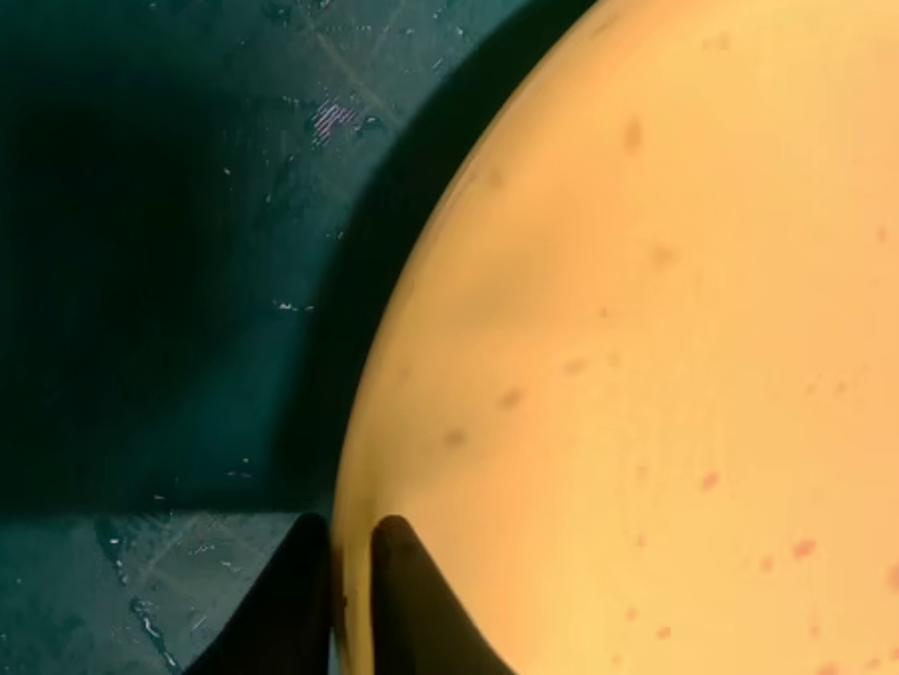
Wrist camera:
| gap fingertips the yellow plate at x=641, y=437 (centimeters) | 5.2 |
